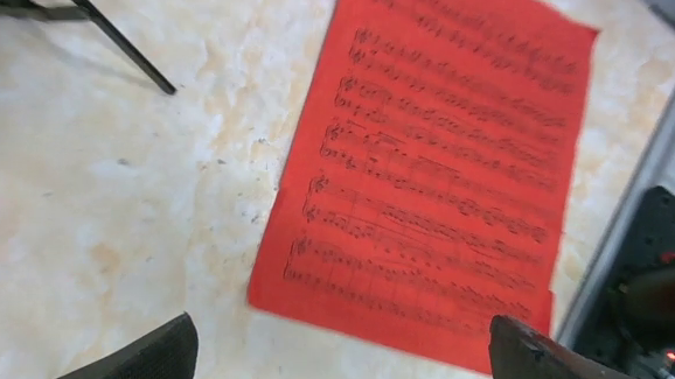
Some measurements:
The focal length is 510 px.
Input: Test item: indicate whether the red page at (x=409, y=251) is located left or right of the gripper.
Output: right
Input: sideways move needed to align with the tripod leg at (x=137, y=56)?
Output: left by 11.5 cm
